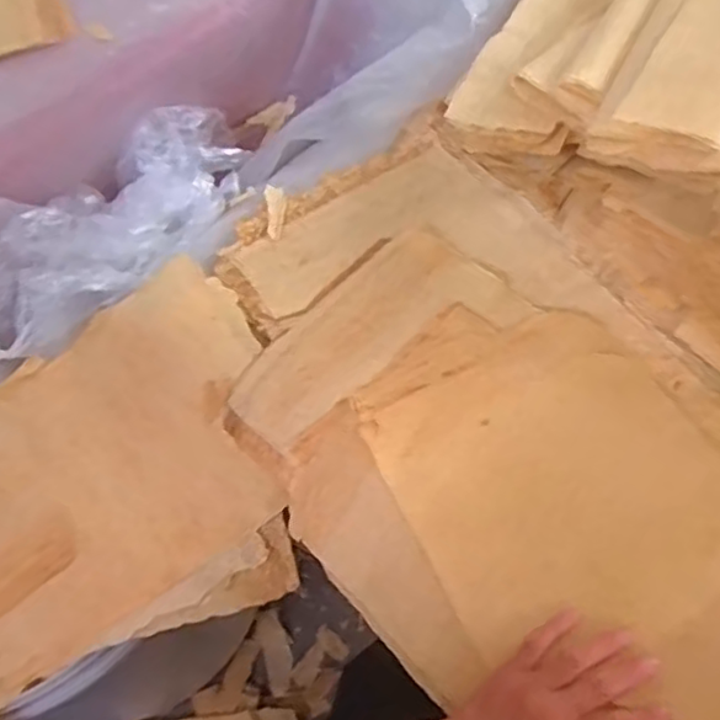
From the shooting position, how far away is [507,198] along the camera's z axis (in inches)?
30.22

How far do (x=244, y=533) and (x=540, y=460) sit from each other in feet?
0.992

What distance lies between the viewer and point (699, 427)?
0.605 meters

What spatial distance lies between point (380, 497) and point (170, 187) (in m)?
0.418

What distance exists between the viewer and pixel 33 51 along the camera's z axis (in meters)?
0.828

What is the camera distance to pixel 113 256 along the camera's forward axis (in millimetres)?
782

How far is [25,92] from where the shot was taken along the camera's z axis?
0.817 metres

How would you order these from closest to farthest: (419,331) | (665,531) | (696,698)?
(696,698)
(665,531)
(419,331)

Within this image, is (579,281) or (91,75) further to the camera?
(91,75)

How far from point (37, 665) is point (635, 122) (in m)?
0.715

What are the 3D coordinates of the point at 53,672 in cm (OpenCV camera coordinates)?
(-27.8, 28.8, 69.7)

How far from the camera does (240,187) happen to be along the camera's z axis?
2.798 ft

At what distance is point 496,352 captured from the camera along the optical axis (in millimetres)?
663

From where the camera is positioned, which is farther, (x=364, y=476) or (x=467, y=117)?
(x=467, y=117)

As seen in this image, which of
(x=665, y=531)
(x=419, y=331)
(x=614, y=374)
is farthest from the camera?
(x=419, y=331)

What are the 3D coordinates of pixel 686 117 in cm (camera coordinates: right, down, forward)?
(26.0, -19.3, 54.3)

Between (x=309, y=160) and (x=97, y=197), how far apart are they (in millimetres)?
243

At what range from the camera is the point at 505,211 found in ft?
2.496

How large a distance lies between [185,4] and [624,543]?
0.754 metres

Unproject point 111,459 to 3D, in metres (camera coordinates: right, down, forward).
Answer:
(-0.252, 0.103, 0.773)

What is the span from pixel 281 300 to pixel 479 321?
206mm

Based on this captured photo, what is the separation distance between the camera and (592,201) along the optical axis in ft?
2.366

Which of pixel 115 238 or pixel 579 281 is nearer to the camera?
pixel 579 281
